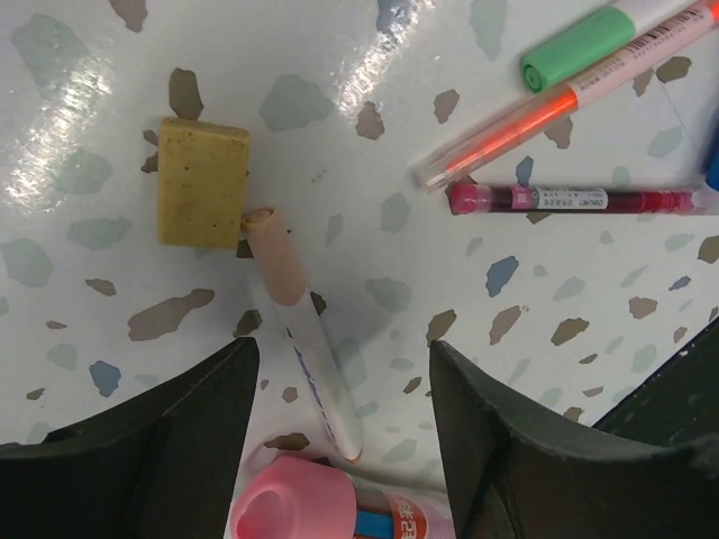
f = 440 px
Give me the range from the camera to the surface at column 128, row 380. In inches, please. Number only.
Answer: 6
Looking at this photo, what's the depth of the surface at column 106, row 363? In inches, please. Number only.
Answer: 6
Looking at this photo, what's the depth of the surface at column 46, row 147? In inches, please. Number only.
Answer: 4
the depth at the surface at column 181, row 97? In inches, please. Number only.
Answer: 4
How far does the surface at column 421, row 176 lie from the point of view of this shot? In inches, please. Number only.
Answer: 6
